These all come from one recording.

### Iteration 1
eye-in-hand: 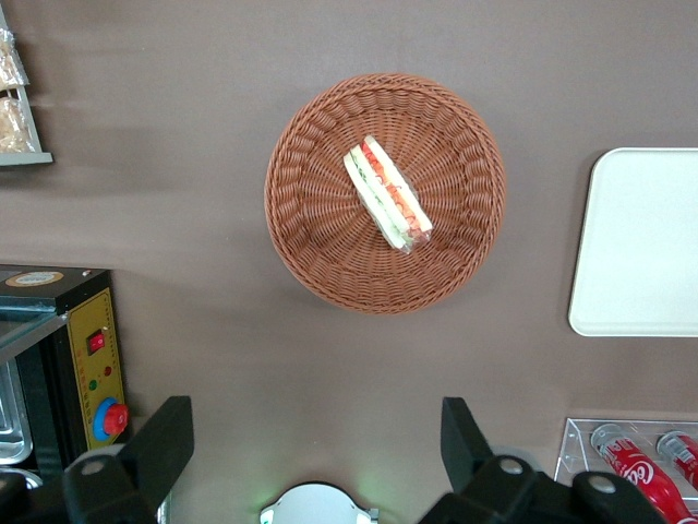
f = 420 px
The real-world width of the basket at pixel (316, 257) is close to 28.9 centimeters.

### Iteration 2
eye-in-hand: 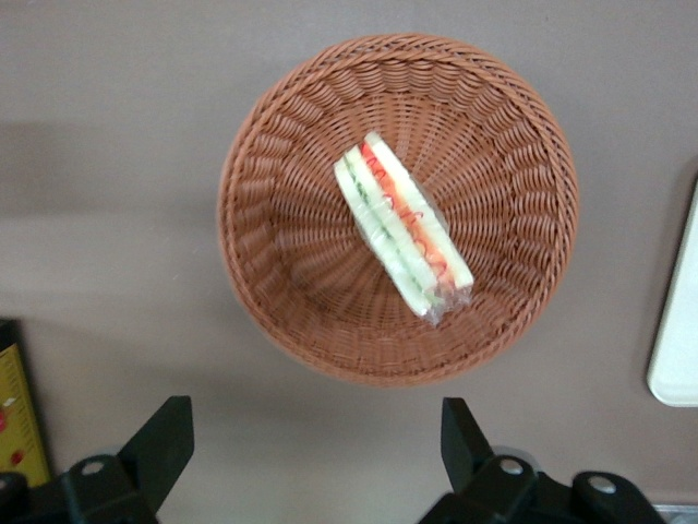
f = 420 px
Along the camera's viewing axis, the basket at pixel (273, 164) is 36.2 centimeters out.
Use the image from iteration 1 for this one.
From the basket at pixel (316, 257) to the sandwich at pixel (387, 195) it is 14.9 centimeters.
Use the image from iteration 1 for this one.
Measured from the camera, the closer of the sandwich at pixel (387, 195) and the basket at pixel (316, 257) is the sandwich.
